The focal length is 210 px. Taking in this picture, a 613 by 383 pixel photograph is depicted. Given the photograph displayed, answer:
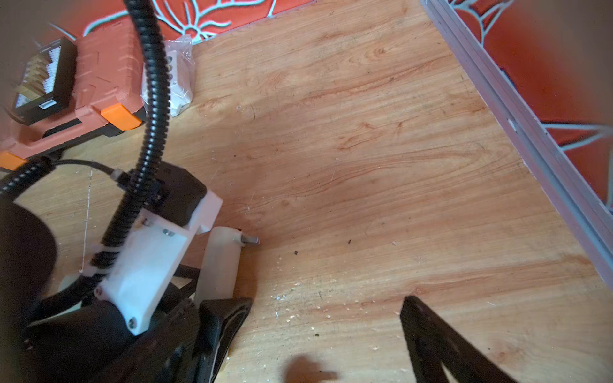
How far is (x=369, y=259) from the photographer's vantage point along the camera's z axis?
224 mm

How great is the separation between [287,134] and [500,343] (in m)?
0.295

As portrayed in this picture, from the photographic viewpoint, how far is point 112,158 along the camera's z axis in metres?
0.346

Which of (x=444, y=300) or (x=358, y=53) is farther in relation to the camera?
(x=358, y=53)

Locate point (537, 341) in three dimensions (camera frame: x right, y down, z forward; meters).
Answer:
(0.199, 0.121, 0.179)

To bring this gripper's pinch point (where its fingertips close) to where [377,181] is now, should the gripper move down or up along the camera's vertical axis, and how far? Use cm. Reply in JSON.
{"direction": "up", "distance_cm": 5.6}

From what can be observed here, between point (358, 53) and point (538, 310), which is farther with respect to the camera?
point (358, 53)

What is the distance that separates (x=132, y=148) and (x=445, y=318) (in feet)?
1.511

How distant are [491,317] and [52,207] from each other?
578 millimetres

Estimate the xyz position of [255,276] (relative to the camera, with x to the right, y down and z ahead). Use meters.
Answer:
(-0.050, 0.094, 0.239)

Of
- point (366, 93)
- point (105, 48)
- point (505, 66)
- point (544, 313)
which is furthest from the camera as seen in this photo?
point (105, 48)

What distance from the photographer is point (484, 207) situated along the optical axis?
22.3cm

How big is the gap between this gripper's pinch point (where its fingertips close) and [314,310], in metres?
0.139

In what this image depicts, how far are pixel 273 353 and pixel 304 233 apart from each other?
0.113 m

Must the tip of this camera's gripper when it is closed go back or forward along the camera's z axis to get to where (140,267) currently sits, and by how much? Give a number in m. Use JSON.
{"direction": "forward", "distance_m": 0.050}

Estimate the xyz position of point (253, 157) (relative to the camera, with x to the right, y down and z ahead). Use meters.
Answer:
(-0.064, -0.038, 0.297)

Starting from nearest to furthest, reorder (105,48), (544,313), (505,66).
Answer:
(544,313) → (505,66) → (105,48)

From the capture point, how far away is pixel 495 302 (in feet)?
0.634

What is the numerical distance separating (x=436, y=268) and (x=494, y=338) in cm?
6.4

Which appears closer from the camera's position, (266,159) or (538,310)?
(538,310)

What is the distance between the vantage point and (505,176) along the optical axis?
0.754 feet

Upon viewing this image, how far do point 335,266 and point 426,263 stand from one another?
3.54 inches

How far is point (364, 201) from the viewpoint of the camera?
24.7 cm

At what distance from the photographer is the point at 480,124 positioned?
0.255 meters

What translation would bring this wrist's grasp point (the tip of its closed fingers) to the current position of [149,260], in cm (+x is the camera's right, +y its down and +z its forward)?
(-10.4, -0.3, 5.2)

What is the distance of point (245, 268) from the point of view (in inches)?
9.62

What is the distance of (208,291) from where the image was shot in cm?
20.7
